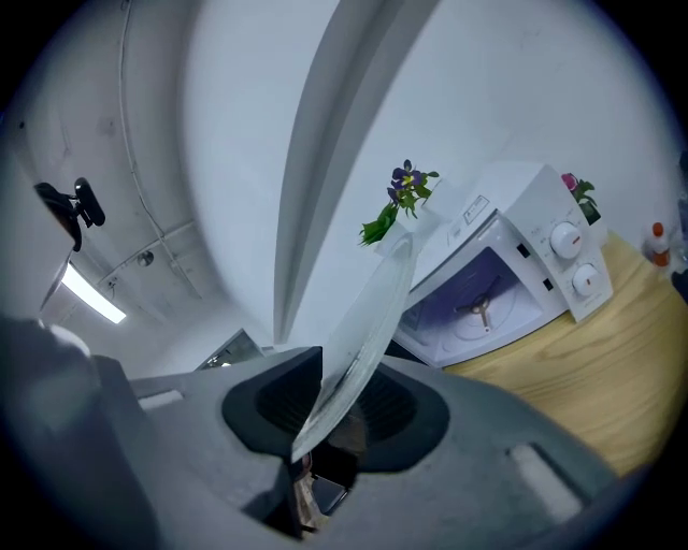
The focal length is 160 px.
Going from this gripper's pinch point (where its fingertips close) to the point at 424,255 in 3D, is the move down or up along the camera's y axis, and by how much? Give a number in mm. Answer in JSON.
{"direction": "up", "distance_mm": 93}

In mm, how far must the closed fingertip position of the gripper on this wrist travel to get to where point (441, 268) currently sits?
212

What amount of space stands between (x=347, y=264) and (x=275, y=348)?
2.64m

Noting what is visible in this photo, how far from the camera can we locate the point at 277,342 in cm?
254.9

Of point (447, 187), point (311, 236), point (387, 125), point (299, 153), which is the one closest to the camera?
point (447, 187)

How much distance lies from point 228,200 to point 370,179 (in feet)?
2.76

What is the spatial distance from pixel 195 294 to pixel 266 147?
3.52 metres

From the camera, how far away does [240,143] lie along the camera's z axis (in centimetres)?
50.5

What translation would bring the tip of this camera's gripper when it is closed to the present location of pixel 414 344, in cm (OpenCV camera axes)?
(19.1, 13.2, 27.5)

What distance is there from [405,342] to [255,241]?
0.90m

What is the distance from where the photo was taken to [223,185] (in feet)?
2.48

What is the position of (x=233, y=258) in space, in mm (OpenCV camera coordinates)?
(-986, -131, 1299)

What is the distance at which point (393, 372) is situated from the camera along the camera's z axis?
0.07 m

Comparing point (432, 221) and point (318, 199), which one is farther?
point (318, 199)

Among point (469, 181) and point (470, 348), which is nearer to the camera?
point (470, 348)

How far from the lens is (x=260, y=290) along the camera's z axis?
4.298 ft

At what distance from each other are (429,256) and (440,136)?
13.78 inches

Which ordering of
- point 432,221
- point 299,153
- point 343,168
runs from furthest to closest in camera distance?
point 343,168 > point 299,153 > point 432,221

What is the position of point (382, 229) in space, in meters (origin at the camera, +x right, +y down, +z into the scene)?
(0.097, -0.109, 0.393)

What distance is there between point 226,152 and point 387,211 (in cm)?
83.5

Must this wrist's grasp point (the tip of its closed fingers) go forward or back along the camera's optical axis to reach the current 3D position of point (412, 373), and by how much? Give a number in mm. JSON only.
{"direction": "back", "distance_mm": 36}

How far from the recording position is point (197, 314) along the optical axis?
253.3 centimetres

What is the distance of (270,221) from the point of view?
67.7 centimetres

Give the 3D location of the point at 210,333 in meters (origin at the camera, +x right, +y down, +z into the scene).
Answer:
(-2.525, 1.152, 2.467)

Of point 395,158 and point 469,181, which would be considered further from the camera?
point 395,158

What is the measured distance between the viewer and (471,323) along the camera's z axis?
0.34 m

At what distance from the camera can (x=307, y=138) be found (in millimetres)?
443
